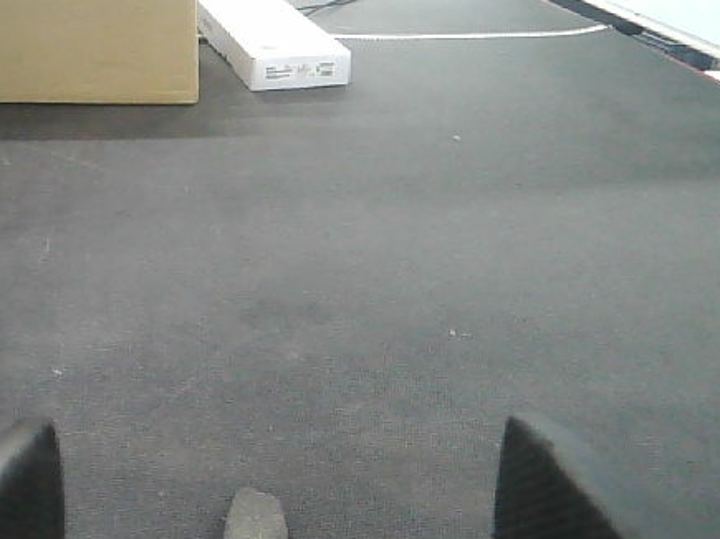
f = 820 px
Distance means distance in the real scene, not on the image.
Question: Now find how far point <275, 425> is from point <490, 308>.
Answer: roughly 8.5 inches

Question: Let me check the distance from point <181, 187> to point <264, 402>.
Answer: roughly 13.3 inches

Question: Taking point <275, 425> as the reference, how far behind it is point <490, 308> in depth?
Answer: roughly 5.5 inches

Question: Camera distance of point <500, 438>?
Answer: roughly 19.7 inches

Question: What distance is there between point <500, 438> and point <508, 253>?
Answer: roughly 9.6 inches

Question: In this picture, how far from the camera is point <508, 253>?
Answer: roughly 28.1 inches

Question: Range to point <181, 187>?
Answer: roughly 30.8 inches

Question: What's the z-distance of point <187, 146> from the camera?
Answer: roughly 34.5 inches

